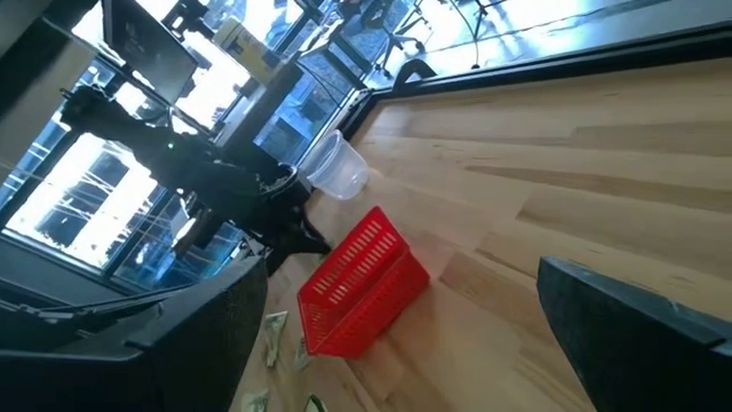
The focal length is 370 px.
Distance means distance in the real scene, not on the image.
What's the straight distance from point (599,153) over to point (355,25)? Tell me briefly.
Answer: Around 3.12 m.
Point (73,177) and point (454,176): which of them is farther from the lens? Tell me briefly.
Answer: Point (73,177) is more distant.
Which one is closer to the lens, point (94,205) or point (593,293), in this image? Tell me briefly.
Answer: Going with point (593,293).
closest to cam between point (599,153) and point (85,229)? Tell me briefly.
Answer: Point (599,153), it seems.
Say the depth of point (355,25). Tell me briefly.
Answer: It's about 3.07 m away.
